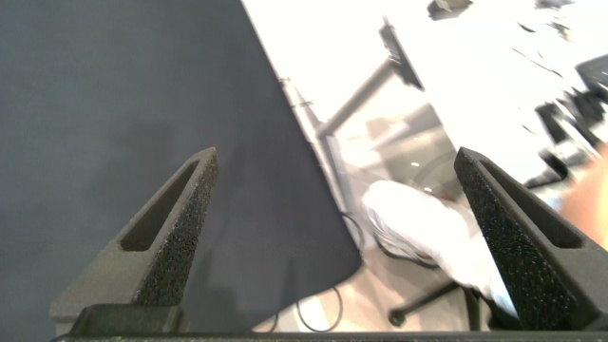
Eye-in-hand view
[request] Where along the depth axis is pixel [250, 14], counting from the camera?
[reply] 49.0 cm.
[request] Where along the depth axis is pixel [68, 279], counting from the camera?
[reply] 30.5 cm.
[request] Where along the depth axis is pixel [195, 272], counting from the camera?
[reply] 34.8 cm.
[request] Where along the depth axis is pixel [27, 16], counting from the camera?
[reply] 36.8 cm.
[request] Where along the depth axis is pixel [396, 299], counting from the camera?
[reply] 124.6 cm.
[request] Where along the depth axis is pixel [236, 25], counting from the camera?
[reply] 47.5 cm.
